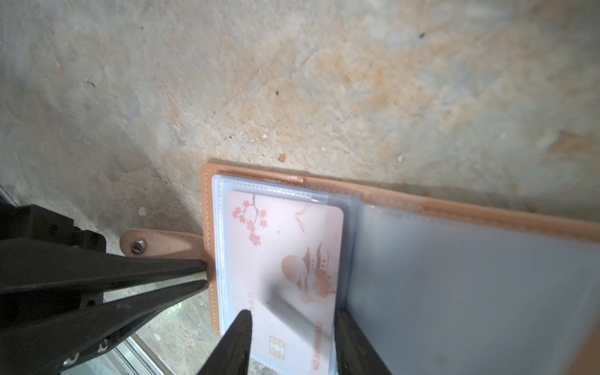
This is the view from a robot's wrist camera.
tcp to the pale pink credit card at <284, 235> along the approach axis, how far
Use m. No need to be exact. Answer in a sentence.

It's 0.02 meters.

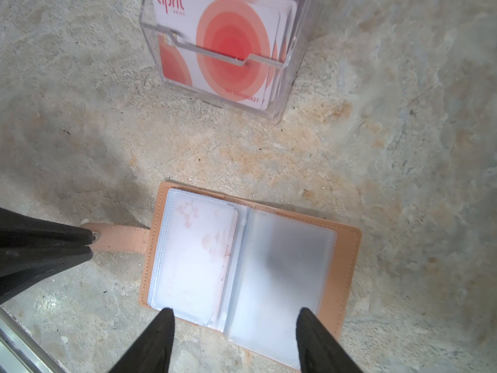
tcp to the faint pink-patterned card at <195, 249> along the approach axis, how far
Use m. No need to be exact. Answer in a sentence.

It's 0.07 meters.

